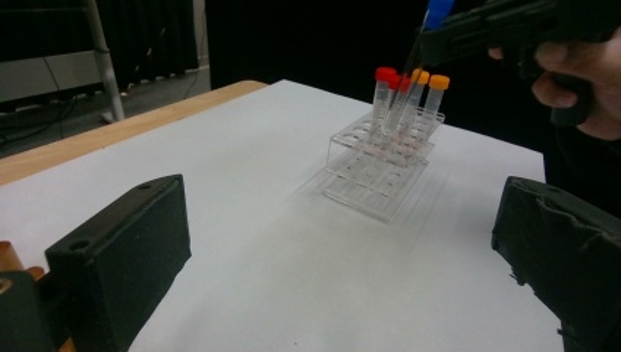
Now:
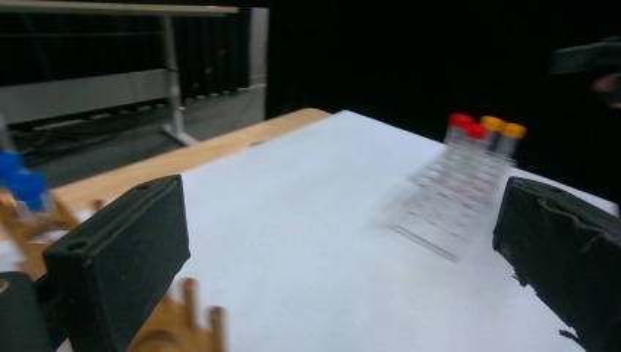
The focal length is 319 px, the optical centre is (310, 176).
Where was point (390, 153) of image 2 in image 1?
[326, 119]
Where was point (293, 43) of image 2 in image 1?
[234, 16]
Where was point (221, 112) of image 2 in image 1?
[168, 95]
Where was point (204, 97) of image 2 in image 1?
[148, 81]
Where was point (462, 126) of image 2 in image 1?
[386, 80]
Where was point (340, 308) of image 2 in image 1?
[256, 281]
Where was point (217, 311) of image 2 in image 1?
hidden
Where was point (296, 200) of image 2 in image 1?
[219, 173]
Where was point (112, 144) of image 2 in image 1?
[43, 137]
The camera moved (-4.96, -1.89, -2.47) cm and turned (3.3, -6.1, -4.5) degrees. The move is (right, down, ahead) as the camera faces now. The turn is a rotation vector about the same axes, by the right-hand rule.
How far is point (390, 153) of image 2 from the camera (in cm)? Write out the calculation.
Match in image 1: (326, 119)
Lens distortion: small
Corrected for the turn = (326, 119) rotated by (-3.3, 6.1, 4.5) degrees = (364, 140)
Parallax in x = 364 - 390 = -26 px
Pixels from centre = 364 - 310 = 54 px
Depth = (focal length * move right - pixels from centre * move ahead) / parallax = (319 * (-4.96) - 54 * (-2.47)) / (-26) = (-1582.24 - (-133.38)) / (-26) = -1448.86 / (-26) = 55.7 cm
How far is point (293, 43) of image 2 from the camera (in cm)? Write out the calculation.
Match in image 1: (234, 16)
Lens distortion: small
Corrected for the turn = (234, 16) rotated by (-3.3, 6.1, 4.5) degrees = (282, 37)
Parallax in x = 282 - 293 = -11 px
Pixels from centre = 282 - 310 = -28 px
Depth = (focal length * move right - pixels from centre * move ahead) / parallax = (319 * (-4.96) - (-28) * (-2.47)) / (-11) = (-1582.24 - 69.16) / (-11) = -1651.4 / (-11) = 150.1 cm
